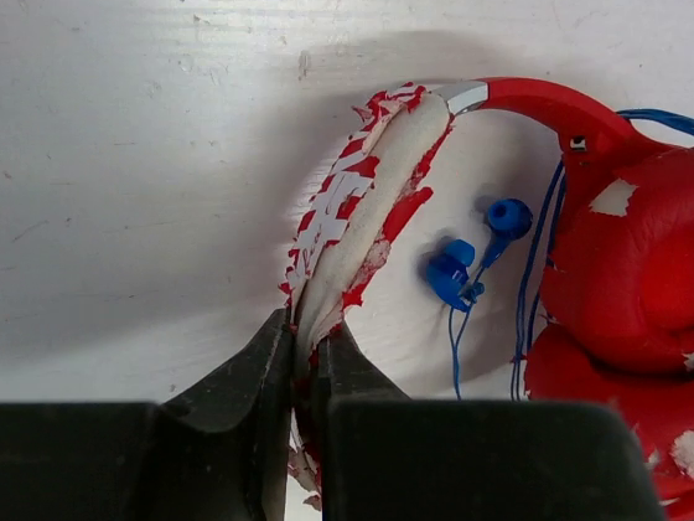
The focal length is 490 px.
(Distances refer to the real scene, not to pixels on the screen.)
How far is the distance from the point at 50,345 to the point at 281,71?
110 millimetres

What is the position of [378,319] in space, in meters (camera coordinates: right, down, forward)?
(0.013, 0.024, 0.198)

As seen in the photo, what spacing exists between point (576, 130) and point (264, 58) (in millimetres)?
101

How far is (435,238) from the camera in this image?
195mm

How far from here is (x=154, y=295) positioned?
15.5 cm

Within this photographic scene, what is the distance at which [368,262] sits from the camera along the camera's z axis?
0.121 metres

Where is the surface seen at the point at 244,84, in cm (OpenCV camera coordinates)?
(-3.0, -5.1, 14.2)

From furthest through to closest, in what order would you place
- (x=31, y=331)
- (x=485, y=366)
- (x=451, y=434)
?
(x=485, y=366), (x=31, y=331), (x=451, y=434)

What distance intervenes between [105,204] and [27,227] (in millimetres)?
22

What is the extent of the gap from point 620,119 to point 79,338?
183 mm

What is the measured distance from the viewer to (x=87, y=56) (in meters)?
0.123

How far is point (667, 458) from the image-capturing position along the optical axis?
0.153m

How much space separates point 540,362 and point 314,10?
0.489ft

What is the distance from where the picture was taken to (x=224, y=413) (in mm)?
71

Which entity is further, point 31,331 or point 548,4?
point 548,4

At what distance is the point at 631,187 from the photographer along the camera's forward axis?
0.510 ft

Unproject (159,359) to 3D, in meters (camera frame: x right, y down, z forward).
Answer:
(-0.065, 0.034, 0.164)

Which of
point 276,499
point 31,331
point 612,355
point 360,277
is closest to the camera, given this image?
point 276,499

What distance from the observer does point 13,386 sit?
0.479 ft

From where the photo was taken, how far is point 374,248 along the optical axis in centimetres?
12.2

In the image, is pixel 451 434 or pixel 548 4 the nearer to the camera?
pixel 451 434

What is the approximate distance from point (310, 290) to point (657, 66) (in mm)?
188
